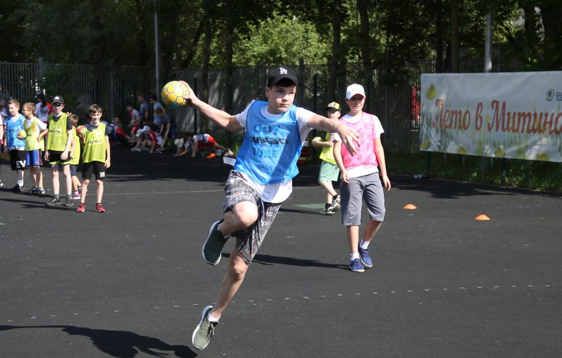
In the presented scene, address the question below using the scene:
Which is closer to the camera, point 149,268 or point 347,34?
point 149,268

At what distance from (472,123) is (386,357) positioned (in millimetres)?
13097

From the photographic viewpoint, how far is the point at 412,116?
23203 mm

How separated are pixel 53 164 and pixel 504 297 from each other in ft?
31.3

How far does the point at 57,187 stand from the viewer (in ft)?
46.6

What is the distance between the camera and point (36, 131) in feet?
52.5

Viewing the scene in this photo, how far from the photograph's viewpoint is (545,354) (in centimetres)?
558

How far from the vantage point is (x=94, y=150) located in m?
13.4

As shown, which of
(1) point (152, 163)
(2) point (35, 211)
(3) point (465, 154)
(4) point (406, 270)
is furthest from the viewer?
(1) point (152, 163)

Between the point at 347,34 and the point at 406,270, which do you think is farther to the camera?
the point at 347,34

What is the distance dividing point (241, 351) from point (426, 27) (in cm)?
2254

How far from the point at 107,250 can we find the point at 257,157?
451 centimetres

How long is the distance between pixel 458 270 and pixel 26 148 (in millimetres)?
10142

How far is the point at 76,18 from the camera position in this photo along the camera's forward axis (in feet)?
120

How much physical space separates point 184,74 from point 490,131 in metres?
20.5

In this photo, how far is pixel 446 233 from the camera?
1104cm

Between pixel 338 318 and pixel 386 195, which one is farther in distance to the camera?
pixel 386 195

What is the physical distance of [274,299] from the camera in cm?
724

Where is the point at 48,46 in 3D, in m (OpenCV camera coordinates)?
(-11.08, -6.30, 38.47)

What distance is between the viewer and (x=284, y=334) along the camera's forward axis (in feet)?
19.9

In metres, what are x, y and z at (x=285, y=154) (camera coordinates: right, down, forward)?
(0.03, -0.18, 5.84)

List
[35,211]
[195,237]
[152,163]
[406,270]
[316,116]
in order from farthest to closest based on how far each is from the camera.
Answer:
1. [152,163]
2. [35,211]
3. [195,237]
4. [406,270]
5. [316,116]

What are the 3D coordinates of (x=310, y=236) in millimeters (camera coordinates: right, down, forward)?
(390, 772, 10766)
